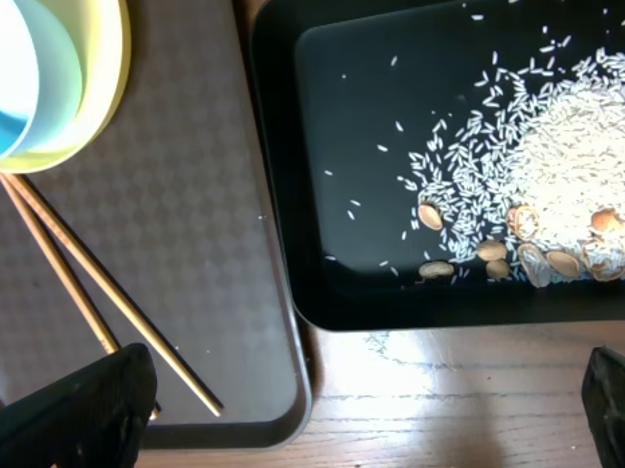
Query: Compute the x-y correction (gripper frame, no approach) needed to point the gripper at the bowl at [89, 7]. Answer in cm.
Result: 17.6 centimeters to the left / 8.3 centimeters up
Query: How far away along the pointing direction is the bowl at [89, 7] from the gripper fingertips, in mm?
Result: ~234 millimeters
